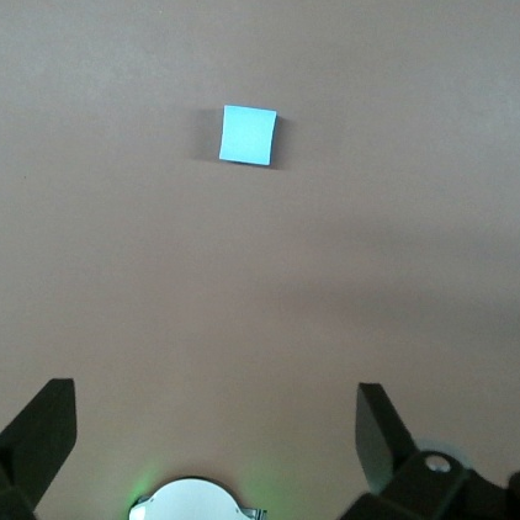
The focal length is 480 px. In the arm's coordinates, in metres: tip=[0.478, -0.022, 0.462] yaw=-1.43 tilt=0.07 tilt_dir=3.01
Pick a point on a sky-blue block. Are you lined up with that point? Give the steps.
Sky-blue block: at (247, 138)
Going straight down, the gripper lands at: (245, 222)
Error right in the picture ≈ 0.006 m
Error up in the picture ≈ 0.104 m
Picture right, in the arm's axes = (cos(yaw), sin(yaw)) = (cos(-1.43), sin(-1.43)) = (0.140, -0.990)
Picture up, in the arm's axes = (-sin(yaw), cos(yaw)) = (0.990, 0.140)
Move = error right * picture right + error up * picture up = 0.006 * (0.140, -0.990) + 0.104 * (0.990, 0.140) = (0.104, 0.009) m
New position = tip + move = (0.478, -0.022) + (0.104, 0.009) = (0.582, -0.013) m
Length of the move = sqrt(0.104^2 + 0.009^2) = 0.104 m
Lined up (within 0.02 m)? 0.104 >= 0.02, so no
